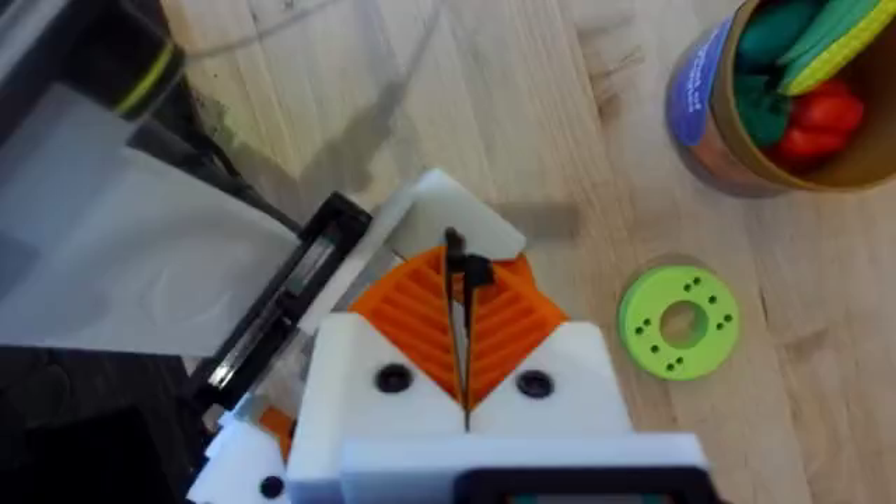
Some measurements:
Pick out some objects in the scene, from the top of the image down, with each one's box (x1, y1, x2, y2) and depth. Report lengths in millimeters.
cardboard container: [666, 0, 896, 195]; 332 mm
dark green toy vegetable: [736, 0, 823, 70]; 303 mm
dark green toy vegetable: [735, 74, 792, 148]; 330 mm
red toy pepper: [773, 80, 864, 165]; 333 mm
green plastic ring: [617, 266, 739, 381]; 389 mm

